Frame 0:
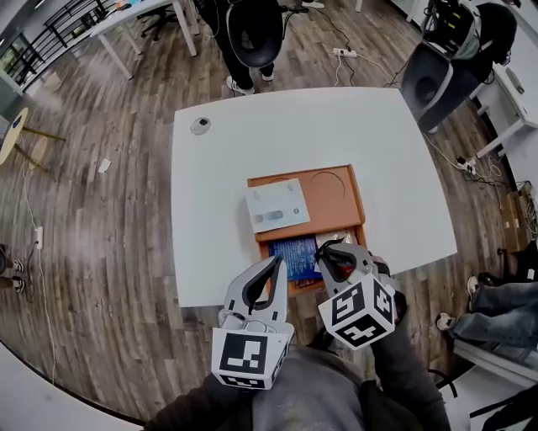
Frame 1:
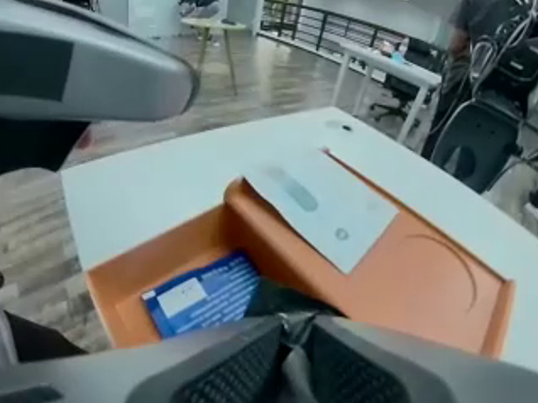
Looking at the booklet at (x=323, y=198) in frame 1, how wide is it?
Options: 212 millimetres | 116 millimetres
116 millimetres

